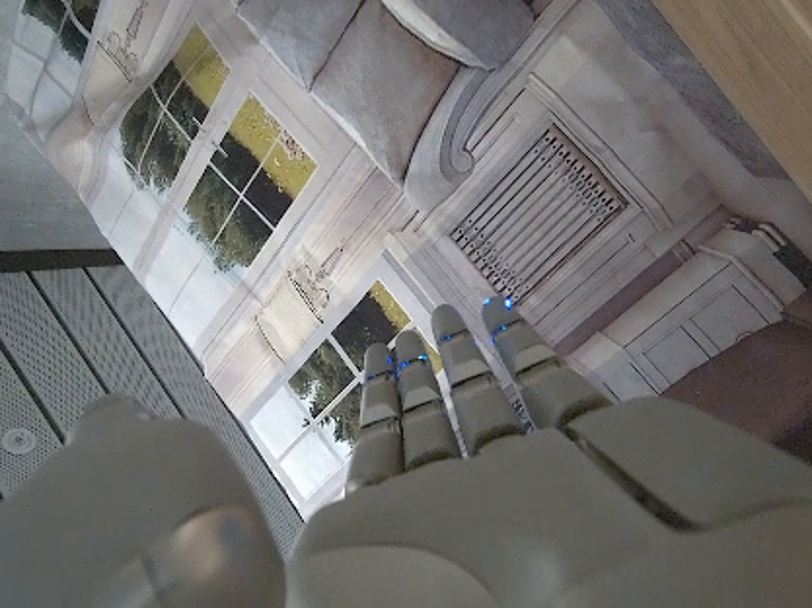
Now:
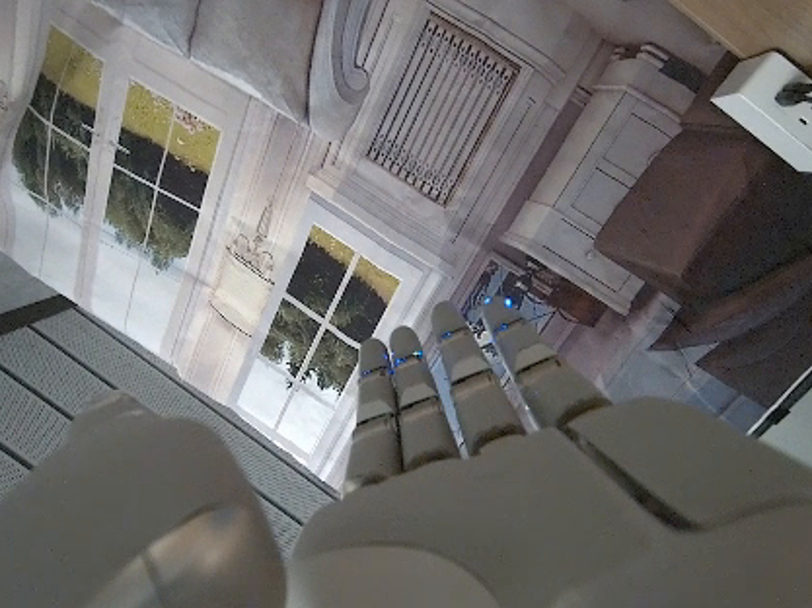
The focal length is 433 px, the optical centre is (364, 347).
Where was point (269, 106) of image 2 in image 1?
[370, 157]
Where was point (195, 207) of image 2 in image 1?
[271, 225]
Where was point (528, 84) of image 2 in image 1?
[632, 222]
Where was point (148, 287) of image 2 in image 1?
[203, 282]
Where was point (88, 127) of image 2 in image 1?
[197, 122]
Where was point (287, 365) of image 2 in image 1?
[310, 403]
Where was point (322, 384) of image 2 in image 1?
[338, 436]
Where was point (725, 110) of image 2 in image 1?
out of view
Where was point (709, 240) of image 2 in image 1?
[784, 441]
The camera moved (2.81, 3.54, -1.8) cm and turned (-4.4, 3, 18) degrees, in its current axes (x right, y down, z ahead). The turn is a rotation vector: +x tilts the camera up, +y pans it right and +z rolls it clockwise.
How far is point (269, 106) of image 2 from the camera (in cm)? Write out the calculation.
Match in image 1: (370, 157)
Lens distortion: small, but non-square pixels can throw off triangulation
Depth by eye ≈ 66.6 cm
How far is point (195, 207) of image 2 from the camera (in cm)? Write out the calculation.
Match in image 1: (271, 225)
Lens distortion: small, but non-square pixels can throw off triangulation
Depth by eye ≈ 74.6 cm
